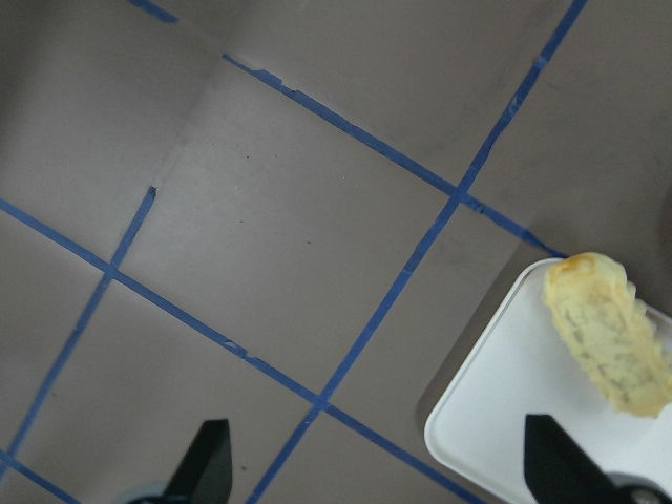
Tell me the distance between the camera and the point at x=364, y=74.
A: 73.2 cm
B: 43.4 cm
B: 43.4 cm
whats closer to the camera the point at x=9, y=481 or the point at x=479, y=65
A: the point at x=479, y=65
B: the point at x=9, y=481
A: the point at x=479, y=65
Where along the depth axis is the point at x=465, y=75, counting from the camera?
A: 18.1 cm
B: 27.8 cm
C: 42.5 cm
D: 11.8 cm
C: 42.5 cm
